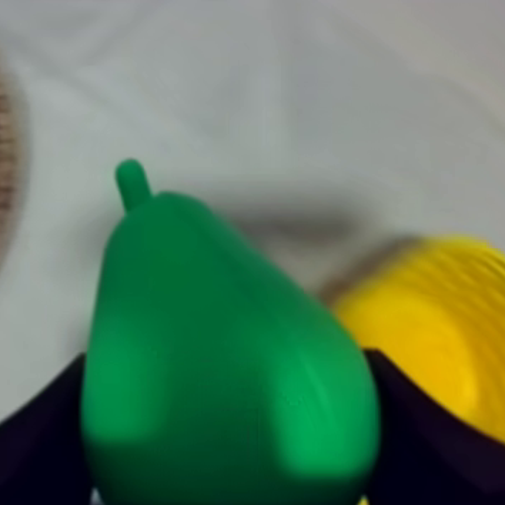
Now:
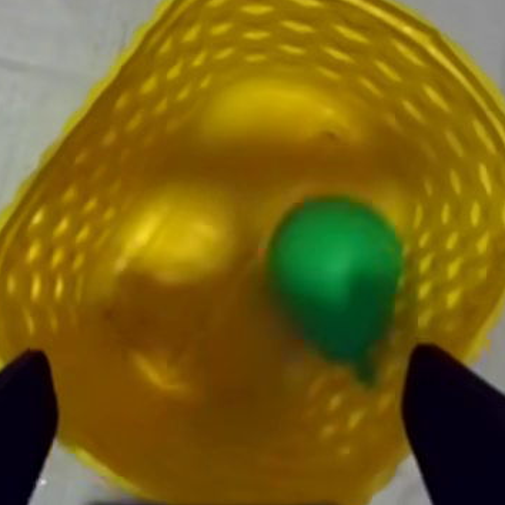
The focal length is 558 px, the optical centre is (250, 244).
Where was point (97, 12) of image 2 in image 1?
[313, 187]
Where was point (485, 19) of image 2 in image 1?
out of view
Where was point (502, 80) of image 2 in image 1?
out of view
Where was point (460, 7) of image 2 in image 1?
out of view
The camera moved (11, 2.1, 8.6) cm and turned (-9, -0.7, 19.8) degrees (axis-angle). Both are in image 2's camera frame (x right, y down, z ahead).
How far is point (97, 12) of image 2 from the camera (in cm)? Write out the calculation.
In image 1: (313, 187)
Lens distortion: too large to triangulate
Depth ~ 29.0 cm
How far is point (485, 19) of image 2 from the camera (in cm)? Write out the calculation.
In image 1: out of view, so can't triangulate
Depth ~ 31.0 cm
